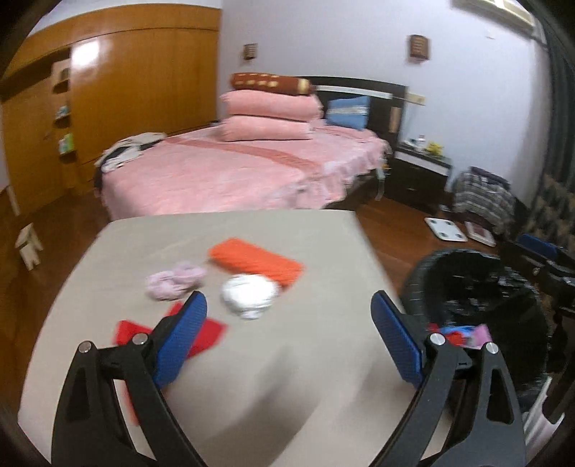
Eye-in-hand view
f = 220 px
is point (360, 413) behind point (215, 93) depth-wise
no

depth check: point (263, 138) beyond point (404, 213)?
no

In this picture, how far from the camera is point (442, 241)? Answer in cm. No need to be exact. Number only.
126

Checking: how far is point (442, 241) from point (360, 413)? Answer in cm. No need to be exact. Number only.
149

How long would a straight line from point (263, 138) to point (463, 210) be? Answer in cm. No need to be exact. Number only.
166

For this image, is point (474, 175) less than 70cm away from the camera?
no

Can you tell how far point (463, 210) is from the camera? Answer in cm. No need to be exact. Number only.
141

